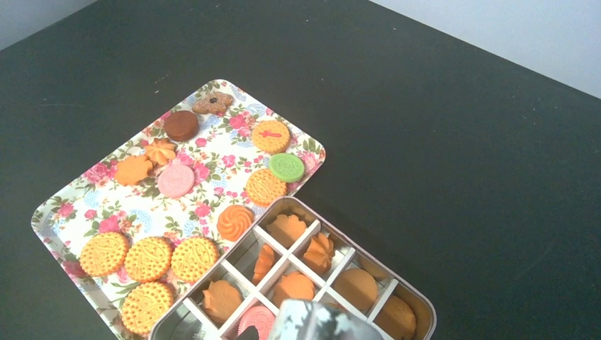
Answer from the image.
**Estimate the camera's range to the spot at 83,302. Use centimetres.**
31.1 centimeters

**Estimate the camera's range to the spot at 549,284. Use centimetres.**
32.3 centimeters

**Estimate the camera's range to the spot at 136,227. Use centimetres.**
34.9 centimeters

**Estimate the camera's range to the spot at 156,184. Use centimetres.**
37.6 centimeters

**Estimate the camera's range to the spot at 254,15. Use centimetres.**
55.3 centimeters

